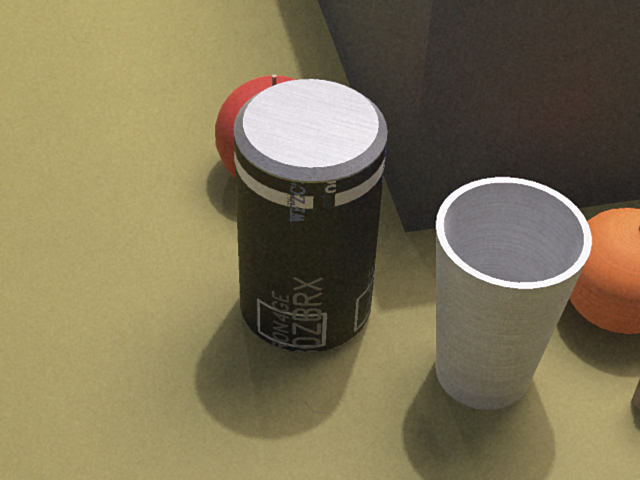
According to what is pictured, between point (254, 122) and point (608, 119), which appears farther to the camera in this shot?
point (608, 119)

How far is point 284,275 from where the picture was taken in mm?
501

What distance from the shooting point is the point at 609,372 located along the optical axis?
541 millimetres

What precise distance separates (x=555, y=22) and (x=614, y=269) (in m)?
0.12

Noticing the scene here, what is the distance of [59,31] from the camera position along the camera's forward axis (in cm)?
72.0

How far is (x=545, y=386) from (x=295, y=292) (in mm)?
131

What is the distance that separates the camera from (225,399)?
0.52 m

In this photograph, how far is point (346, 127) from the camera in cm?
47.5

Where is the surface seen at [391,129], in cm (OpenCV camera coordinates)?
(3.8, -5.9, 60.1)

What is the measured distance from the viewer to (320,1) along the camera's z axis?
0.74 metres

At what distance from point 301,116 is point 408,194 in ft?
0.40

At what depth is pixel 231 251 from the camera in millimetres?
590

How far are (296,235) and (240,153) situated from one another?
0.141 ft

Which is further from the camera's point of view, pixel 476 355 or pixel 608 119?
pixel 608 119

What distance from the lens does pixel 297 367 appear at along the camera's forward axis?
0.54 metres

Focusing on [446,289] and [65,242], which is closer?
[446,289]

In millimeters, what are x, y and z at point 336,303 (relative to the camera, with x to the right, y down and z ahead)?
(8, 29, 517)
